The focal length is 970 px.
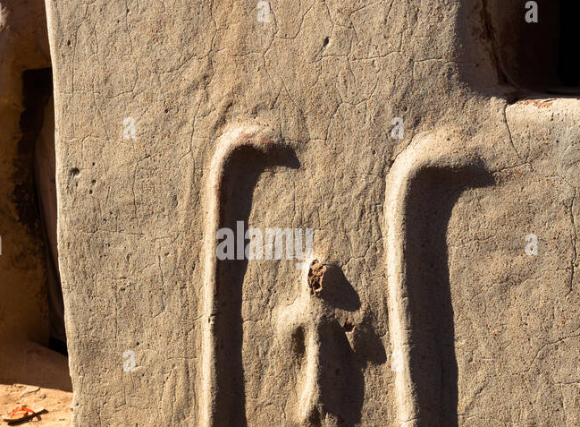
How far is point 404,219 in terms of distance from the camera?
8.57 feet

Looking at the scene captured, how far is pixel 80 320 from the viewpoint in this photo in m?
3.40

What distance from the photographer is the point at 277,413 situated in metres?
2.92

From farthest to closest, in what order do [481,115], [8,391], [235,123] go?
1. [8,391]
2. [235,123]
3. [481,115]

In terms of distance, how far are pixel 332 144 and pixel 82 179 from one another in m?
1.04

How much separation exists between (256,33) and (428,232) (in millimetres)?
815

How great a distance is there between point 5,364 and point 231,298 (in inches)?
145

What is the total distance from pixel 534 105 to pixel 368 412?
3.14ft

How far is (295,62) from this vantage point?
285 cm

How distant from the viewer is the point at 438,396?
2.60 meters

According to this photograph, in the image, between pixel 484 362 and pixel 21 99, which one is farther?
pixel 21 99

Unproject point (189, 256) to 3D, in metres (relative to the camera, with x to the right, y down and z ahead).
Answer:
(-0.32, 0.14, 3.10)

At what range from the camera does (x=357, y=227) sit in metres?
2.73

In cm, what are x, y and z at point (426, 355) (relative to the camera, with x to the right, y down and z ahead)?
(37, 38, 260)

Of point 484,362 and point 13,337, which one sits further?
point 13,337

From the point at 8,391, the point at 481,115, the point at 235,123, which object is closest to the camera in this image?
the point at 481,115

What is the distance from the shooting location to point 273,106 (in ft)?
9.51

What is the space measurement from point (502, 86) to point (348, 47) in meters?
0.45

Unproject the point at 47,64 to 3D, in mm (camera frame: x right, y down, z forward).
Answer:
(-1515, -930, 6102)

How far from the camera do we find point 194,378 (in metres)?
3.09

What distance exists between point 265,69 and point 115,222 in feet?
2.60

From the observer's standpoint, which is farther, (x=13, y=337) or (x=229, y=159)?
(x=13, y=337)

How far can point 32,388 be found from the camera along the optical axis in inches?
241
